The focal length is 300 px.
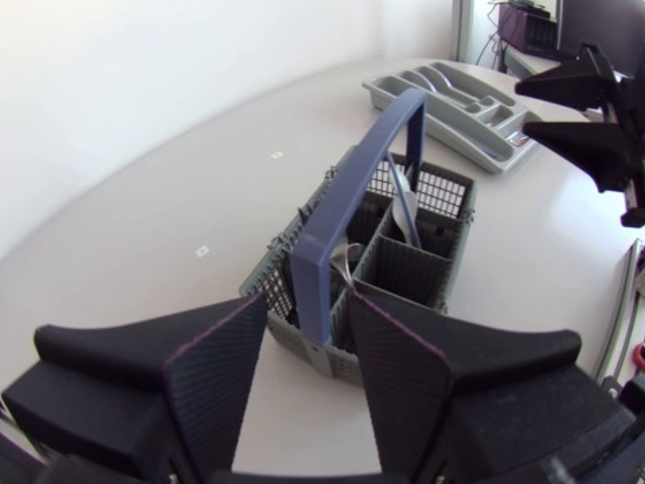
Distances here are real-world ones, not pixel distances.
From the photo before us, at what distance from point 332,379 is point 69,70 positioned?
71.2cm

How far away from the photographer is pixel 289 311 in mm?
307

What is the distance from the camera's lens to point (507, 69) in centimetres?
114.1

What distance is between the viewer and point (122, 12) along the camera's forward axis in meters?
0.383

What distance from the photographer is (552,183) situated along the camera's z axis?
1.443ft

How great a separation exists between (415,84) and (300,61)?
0.334 metres

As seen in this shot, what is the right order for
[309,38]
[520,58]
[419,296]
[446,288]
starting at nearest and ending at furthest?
[446,288], [419,296], [309,38], [520,58]

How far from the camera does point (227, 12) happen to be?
0.533m

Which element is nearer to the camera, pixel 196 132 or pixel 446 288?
pixel 446 288

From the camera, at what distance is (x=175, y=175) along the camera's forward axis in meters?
0.541

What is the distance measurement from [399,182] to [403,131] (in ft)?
1.130

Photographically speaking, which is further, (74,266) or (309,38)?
(309,38)

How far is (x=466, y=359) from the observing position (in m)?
0.046

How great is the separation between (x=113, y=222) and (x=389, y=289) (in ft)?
1.627

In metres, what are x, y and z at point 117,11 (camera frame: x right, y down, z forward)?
(-0.409, -0.456, 0.372)

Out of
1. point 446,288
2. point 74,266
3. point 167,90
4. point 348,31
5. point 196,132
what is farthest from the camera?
point 348,31

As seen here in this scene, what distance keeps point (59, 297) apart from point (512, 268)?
0.707 m

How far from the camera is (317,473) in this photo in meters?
0.234

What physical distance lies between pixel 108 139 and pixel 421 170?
2.112ft

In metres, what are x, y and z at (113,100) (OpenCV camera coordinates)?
(-0.448, -0.298, 0.489)

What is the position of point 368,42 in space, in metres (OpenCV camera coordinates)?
(0.163, -0.656, 0.847)

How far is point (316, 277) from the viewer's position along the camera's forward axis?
0.152 m

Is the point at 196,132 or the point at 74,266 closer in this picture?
the point at 74,266
